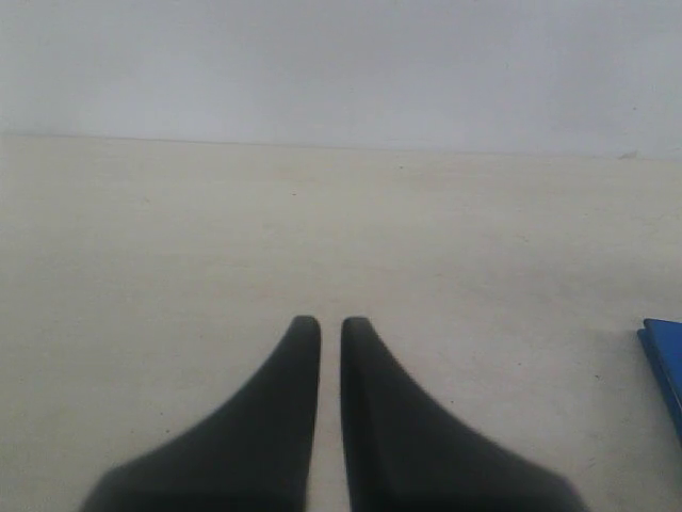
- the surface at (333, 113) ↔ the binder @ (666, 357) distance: 42 centimeters
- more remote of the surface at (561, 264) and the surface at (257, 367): the surface at (561, 264)
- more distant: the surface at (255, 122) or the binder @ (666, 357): the surface at (255, 122)
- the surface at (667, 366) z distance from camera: 35 centimeters
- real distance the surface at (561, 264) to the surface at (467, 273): 9 centimeters
